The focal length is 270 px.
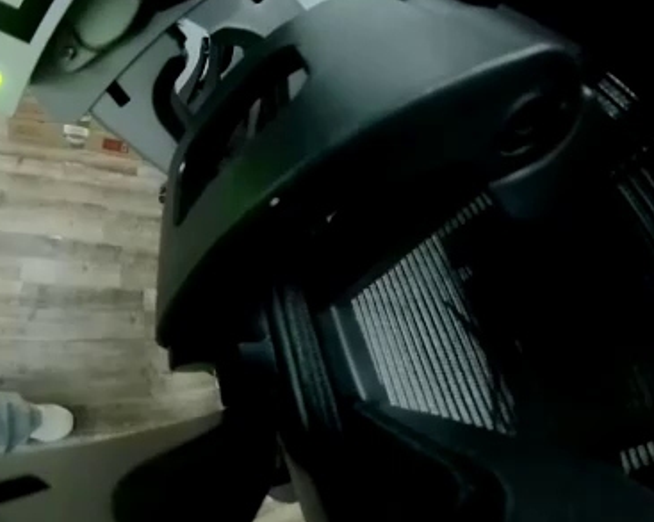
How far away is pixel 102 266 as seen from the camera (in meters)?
0.861

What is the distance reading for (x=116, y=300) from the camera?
0.845m

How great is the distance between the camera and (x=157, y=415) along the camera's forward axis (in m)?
0.746

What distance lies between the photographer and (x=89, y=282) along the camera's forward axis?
801 mm

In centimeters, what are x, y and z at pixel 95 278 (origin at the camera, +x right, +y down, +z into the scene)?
(-88.4, 6.2, 82.1)

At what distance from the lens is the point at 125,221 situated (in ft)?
3.316

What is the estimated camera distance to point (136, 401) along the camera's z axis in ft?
2.378

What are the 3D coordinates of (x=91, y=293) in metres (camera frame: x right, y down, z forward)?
(-0.873, 0.113, 0.789)

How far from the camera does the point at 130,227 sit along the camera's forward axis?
1018mm

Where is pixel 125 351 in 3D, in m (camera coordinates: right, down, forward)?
(-0.718, 0.323, 0.783)

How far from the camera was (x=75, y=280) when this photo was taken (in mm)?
764

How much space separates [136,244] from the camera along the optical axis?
3.277 ft
